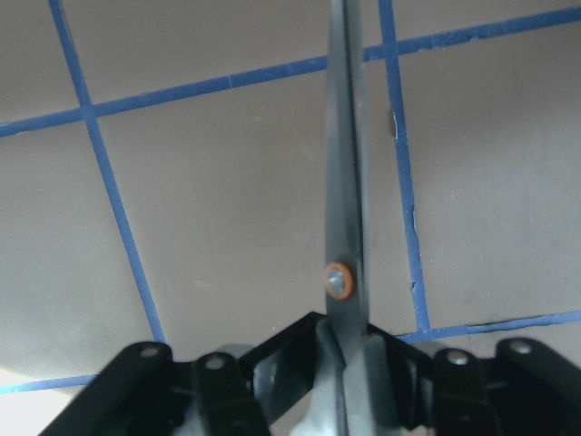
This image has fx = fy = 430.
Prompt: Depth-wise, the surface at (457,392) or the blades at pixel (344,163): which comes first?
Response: the surface at (457,392)

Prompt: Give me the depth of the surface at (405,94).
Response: Roughly 31.5 centimeters.

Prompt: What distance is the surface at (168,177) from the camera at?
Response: It's about 34.3 centimeters away.

